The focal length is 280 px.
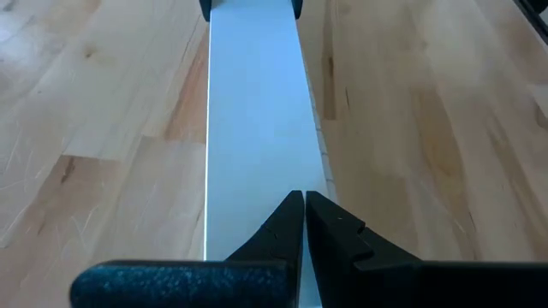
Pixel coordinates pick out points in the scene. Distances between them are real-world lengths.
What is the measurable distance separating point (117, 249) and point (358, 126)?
0.560 ft

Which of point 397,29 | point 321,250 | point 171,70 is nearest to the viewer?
point 321,250

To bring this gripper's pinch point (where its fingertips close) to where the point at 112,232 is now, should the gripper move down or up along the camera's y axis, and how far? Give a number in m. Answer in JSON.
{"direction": "down", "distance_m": 0.022}

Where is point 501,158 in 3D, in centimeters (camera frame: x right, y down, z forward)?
(16.4, 0.2, 20.0)

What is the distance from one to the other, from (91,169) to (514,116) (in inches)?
12.42

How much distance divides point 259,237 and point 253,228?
35mm

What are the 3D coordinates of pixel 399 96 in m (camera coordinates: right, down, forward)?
(0.101, -0.049, 0.225)

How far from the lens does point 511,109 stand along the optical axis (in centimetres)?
23.0

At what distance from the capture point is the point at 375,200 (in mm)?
172

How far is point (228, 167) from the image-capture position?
0.112 metres

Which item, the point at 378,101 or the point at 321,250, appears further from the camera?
the point at 378,101

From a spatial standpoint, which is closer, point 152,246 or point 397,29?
point 152,246

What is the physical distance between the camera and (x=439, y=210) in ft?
0.566

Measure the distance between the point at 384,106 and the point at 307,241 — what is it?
16.0 centimetres

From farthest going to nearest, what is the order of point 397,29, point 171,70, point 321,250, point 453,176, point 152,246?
point 397,29 → point 171,70 → point 453,176 → point 152,246 → point 321,250

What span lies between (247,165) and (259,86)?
42 mm

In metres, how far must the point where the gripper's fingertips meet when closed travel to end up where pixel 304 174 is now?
0.012

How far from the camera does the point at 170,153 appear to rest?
0.580 ft

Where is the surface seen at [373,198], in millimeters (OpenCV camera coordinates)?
(61, 26, 173)

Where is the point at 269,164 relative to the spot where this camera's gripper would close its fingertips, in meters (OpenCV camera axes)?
(-0.013, -0.016, 0.004)

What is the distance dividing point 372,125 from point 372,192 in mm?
56

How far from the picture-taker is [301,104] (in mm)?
129

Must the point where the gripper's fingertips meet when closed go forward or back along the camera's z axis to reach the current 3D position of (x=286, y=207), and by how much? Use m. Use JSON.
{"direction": "back", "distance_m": 0.022}

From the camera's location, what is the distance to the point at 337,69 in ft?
0.776

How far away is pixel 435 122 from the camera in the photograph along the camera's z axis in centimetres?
21.3

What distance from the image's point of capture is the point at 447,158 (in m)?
0.195

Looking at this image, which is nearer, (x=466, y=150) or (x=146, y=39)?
(x=466, y=150)
